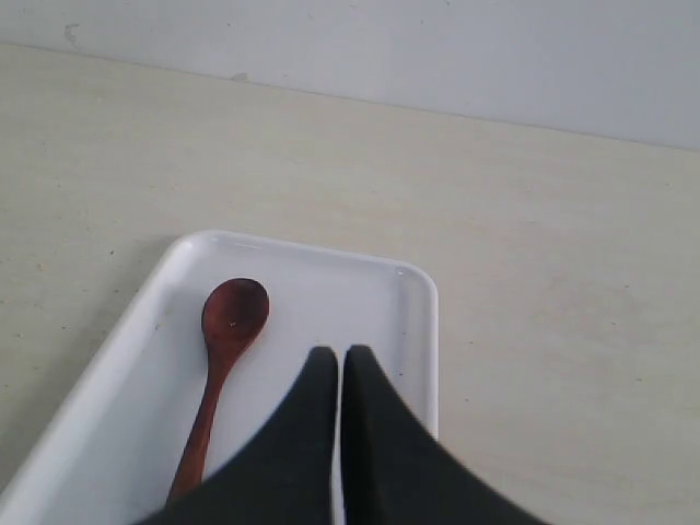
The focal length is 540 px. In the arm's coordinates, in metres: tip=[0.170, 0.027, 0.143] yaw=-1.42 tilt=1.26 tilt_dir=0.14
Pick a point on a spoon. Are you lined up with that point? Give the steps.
Spoon: pixel (224, 350)
Going straight down, the gripper lands: below the picture
Gap right in the picture: about -0.063 m
Gap up in the picture: about 0.140 m
Picture right, in the arm's axes = (cos(yaw), sin(yaw)) = (cos(-1.42), sin(-1.42)) = (0.150, -0.989)
Picture up, in the arm's axes = (-sin(yaw), cos(yaw)) = (0.989, 0.150)
Move = gap right * picture right + gap up * picture up = -0.063 * (0.150, -0.989) + 0.140 * (0.989, 0.150) = (0.129, 0.083) m
New position = tip + move = (0.170, 0.027) + (0.129, 0.083) = (0.299, 0.110) m
Distance to move = sqrt(0.129^2 + 0.083^2) = 0.153 m
Lined up (within 0.02 m)? 0.153 >= 0.02, so no
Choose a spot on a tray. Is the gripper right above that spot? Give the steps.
Tray: pixel (329, 275)
Going straight down, the gripper lands: below the picture
Gap right in the picture: about -0.001 m
Gap up in the picture: about 0.224 m
Picture right, in the arm's axes = (cos(yaw), sin(yaw)) = (cos(-1.42), sin(-1.42)) = (0.150, -0.989)
Picture up, in the arm's axes = (-sin(yaw), cos(yaw)) = (0.989, 0.150)
Move = gap right * picture right + gap up * picture up = -0.001 * (0.150, -0.989) + 0.224 * (0.989, 0.150) = (0.221, 0.035) m
New position = tip + move = (0.170, 0.027) + (0.221, 0.035) = (0.391, 0.062) m
Distance to move = sqrt(0.221^2 + 0.035^2) = 0.224 m
Lined up (within 0.02 m)? 0.224 >= 0.02, so no
